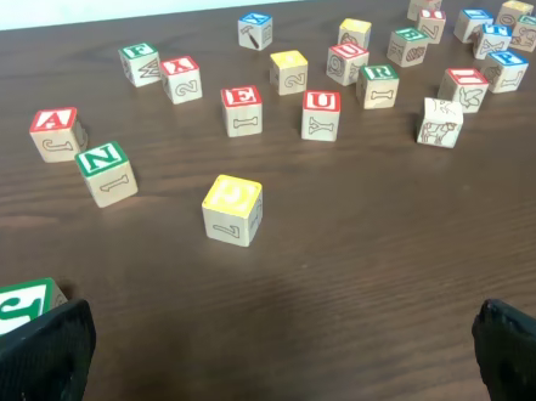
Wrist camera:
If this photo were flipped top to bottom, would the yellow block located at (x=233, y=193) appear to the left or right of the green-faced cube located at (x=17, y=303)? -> right
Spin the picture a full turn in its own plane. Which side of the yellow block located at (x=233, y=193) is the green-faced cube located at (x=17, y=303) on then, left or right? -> left
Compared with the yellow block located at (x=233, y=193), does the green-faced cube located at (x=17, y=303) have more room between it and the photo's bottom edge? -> no
